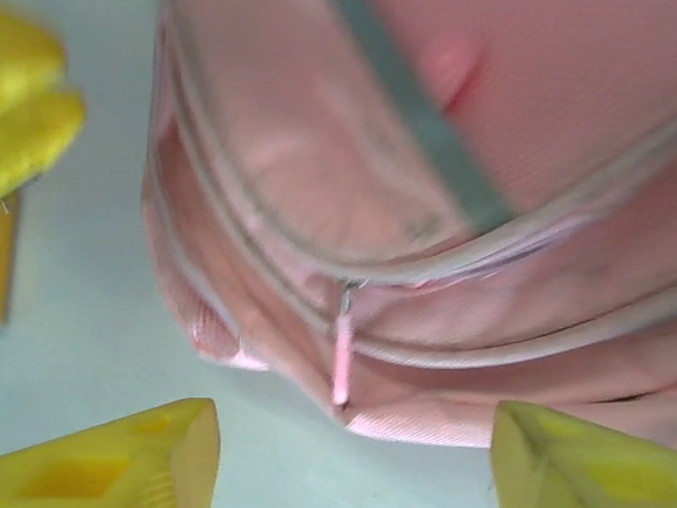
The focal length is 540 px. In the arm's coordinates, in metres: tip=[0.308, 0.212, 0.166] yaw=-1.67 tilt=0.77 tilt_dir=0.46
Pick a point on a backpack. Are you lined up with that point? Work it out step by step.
Backpack: at (467, 146)
Where the gripper would land if it went straight down: (465, 386)
Gap right in the image ≈ 0.013 m
Gap up in the image ≈ 0.059 m
Image right, in the arm's axes = (cos(yaw), sin(yaw)) = (cos(-1.67), sin(-1.67)) = (-0.099, -0.995)
Image up, in the arm's axes = (-sin(yaw), cos(yaw)) = (0.995, -0.099)
Move = gap right × image right + gap up × image up = 0.013 × (-0.099, -0.995) + 0.059 × (0.995, -0.099) = (0.057, -0.019) m
Target = tip + move = (0.308, 0.212) + (0.057, -0.019) = (0.365, 0.193) m
Length of the move = √(0.057² + (-0.019)²) = 0.060 m
Lined up (within 0.02 m)? 0.060 ≥ 0.02, so no
